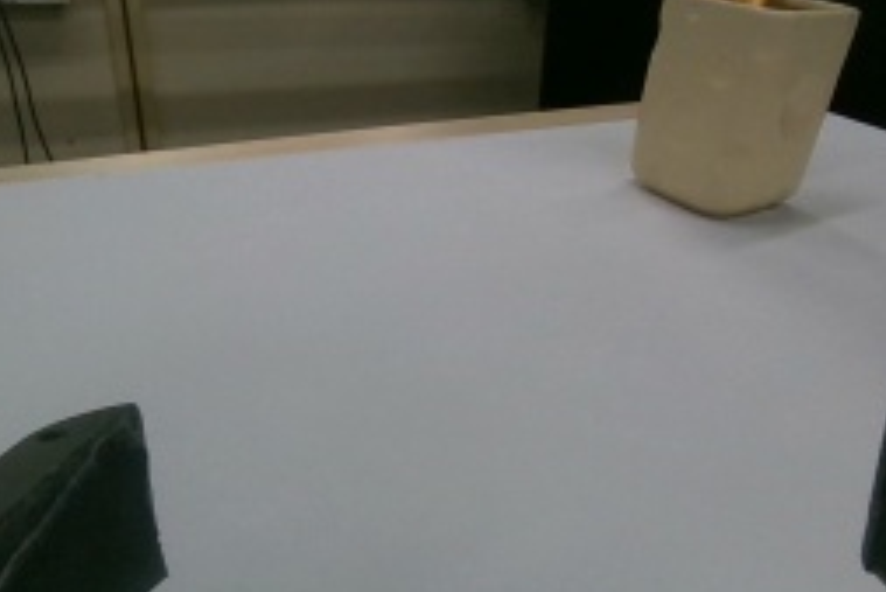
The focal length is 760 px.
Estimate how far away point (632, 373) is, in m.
0.291
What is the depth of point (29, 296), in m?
0.305
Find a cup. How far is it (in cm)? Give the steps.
Position in the image: (740, 99)
Opposite edges: (653, 59), (826, 116)
Span in pixels = √((826 − 653)² + (116 − 59)²) = 182 px
Actual span ≈ 10.0 cm
Depth = focal length × actual span / span in pixels = 760 × 10.0 / 182 = 41.8 cm
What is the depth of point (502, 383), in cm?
27.8
